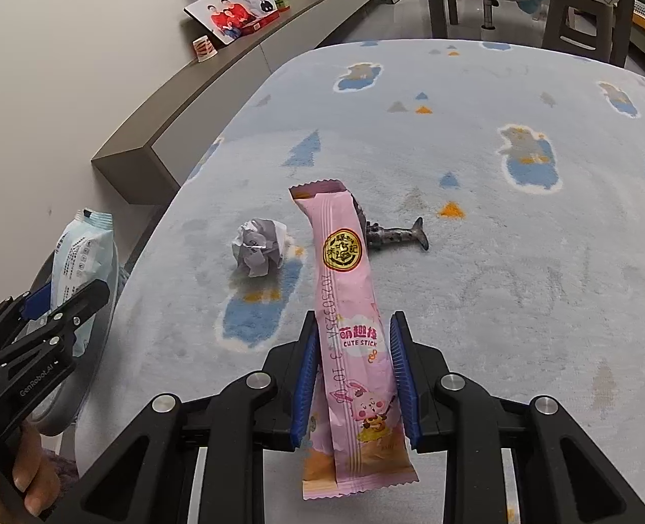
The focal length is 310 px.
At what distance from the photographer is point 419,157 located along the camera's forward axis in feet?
0.778

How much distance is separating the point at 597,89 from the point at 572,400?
384 millimetres

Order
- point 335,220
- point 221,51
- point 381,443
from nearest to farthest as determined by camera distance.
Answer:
point 381,443
point 335,220
point 221,51

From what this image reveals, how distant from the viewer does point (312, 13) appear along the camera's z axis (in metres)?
1.028

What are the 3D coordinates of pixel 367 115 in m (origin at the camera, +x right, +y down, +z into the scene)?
(0.043, -0.149, 0.288)

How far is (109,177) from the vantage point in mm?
734

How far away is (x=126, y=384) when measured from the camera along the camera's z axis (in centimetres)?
20.0

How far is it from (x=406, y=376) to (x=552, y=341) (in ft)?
0.387

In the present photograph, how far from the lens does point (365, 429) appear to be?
0.090 metres

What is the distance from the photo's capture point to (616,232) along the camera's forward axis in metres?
0.149

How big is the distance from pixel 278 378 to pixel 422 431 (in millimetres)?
42

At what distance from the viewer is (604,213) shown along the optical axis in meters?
0.159

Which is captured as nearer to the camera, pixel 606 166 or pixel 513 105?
pixel 606 166

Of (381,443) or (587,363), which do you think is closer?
(381,443)

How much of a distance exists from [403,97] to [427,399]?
309mm

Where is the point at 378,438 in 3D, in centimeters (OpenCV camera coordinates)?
(1.7, 5.8, 8.9)

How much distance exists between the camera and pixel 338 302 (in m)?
0.104
